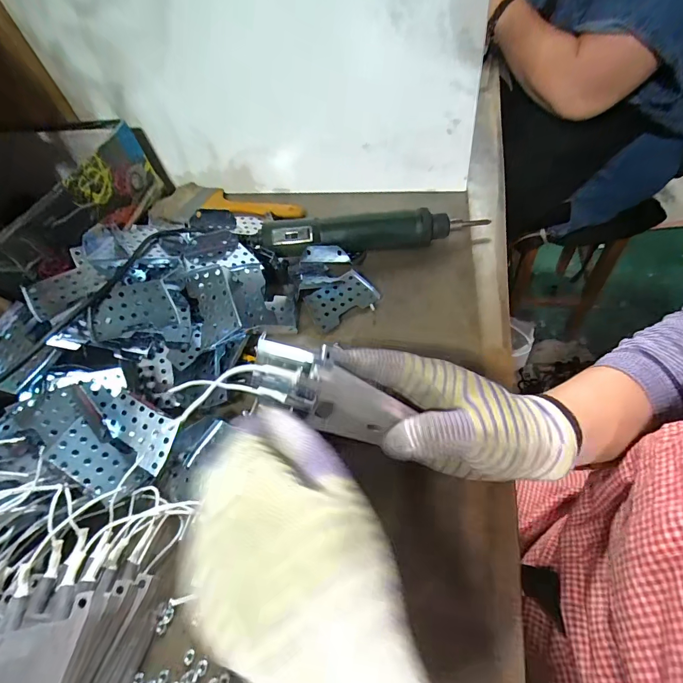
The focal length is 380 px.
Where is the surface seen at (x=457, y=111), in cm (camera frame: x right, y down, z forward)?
(12.2, -24.4, 40.0)

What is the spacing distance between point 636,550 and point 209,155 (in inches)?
22.04

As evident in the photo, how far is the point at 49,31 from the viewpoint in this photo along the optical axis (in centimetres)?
40.5

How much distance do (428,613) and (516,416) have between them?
132mm

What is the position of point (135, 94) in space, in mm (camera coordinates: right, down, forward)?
(-247, -296, 452)

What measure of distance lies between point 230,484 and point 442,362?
0.149m

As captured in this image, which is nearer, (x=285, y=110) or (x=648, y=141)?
(x=285, y=110)

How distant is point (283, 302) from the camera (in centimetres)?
38.4

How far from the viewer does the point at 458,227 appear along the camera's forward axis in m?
0.420

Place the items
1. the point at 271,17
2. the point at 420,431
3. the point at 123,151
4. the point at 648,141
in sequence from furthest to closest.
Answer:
1. the point at 648,141
2. the point at 123,151
3. the point at 271,17
4. the point at 420,431

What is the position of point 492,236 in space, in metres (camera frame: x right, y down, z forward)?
(0.171, -0.119, 0.427)

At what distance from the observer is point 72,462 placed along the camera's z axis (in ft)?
0.912

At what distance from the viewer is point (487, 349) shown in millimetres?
345

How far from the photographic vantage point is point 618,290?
1420mm

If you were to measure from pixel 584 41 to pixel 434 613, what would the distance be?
2.909ft

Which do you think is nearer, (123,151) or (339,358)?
(339,358)

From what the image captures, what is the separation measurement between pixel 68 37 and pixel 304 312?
0.394 metres

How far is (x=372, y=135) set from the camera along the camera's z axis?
1.408 feet

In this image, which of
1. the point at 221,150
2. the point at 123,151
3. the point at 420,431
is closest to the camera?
the point at 420,431

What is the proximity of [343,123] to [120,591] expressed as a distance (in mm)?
448

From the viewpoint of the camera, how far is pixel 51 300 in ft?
1.107

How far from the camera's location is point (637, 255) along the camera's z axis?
4.672 feet

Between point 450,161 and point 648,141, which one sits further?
point 648,141
